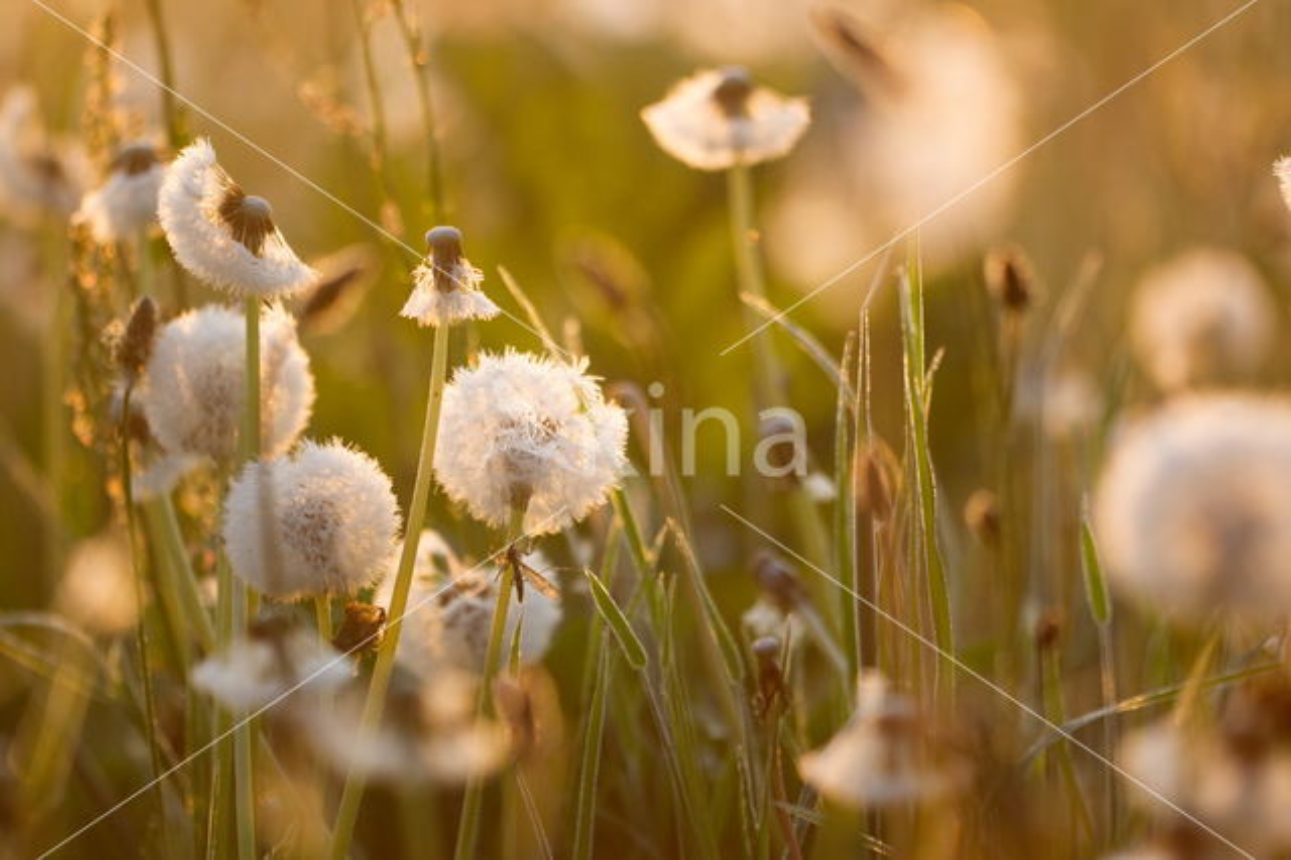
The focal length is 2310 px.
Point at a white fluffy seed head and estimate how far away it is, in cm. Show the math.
Position in the image: (529, 441)
Edge pixels: (440, 418), (626, 465)
Size in pixels = √((626 - 440)² + (465 - 418)²) = 192 px
Physical size ≈ 4.3 cm
Distance = focal length × physical size / size in pixels = 2310 × 4.3 / 192 = 51.7 cm
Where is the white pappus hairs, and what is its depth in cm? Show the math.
Position in the image: (311, 521)
Edge pixels: (224, 538), (398, 507)
Size in pixels = √((398 - 224)² + (538 - 507)²) = 177 px
Physical size ≈ 3.9 cm
Distance = focal length × physical size / size in pixels = 2310 × 3.9 / 177 = 50.9 cm
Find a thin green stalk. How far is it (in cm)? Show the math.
Position in the image: (396, 596)
Edge pixels: (339, 858), (448, 330)
Size in pixels = √((448 - 339)² + (858 - 330)²) = 539 px
Physical size ≈ 11.4 cm
Distance = focal length × physical size / size in pixels = 2310 × 11.4 / 539 = 48.9 cm
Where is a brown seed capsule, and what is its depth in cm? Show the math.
Position in the image: (872, 481)
Edge pixels: (872, 443), (876, 519)
Size in pixels = √((876 - 872)² + (519 - 443)²) = 76 px
Physical size ≈ 1.9 cm
Distance = focal length × physical size / size in pixels = 2310 × 1.9 / 76 = 57.8 cm
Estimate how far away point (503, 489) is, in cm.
51.8
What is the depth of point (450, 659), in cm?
57.7
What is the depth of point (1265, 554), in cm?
44.2
